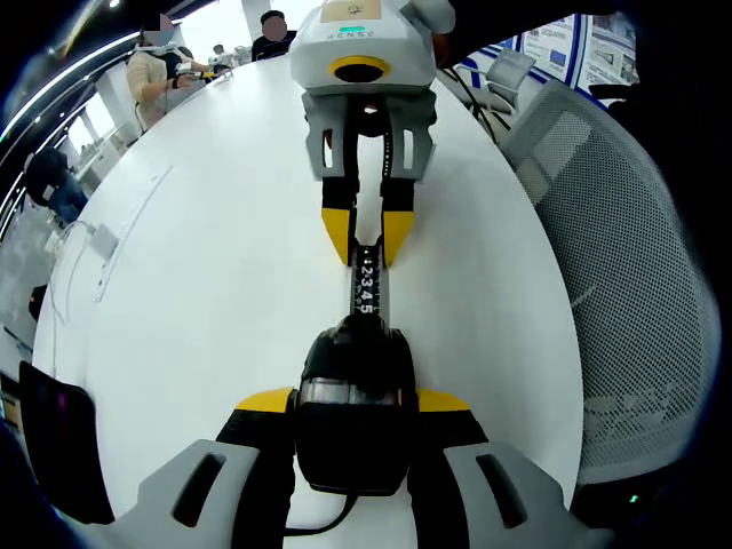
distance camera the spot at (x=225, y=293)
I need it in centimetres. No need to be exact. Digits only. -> 19
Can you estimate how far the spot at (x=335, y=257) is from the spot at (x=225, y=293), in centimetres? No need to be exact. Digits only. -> 11
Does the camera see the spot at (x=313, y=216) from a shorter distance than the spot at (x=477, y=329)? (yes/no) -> no
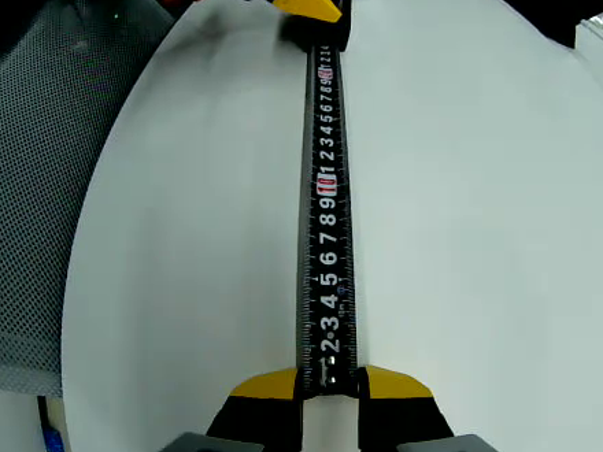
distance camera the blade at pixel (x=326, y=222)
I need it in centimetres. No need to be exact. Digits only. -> 13
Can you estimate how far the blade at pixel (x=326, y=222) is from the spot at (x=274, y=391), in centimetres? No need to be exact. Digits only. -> 8
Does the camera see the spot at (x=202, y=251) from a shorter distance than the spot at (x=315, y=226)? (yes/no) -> no
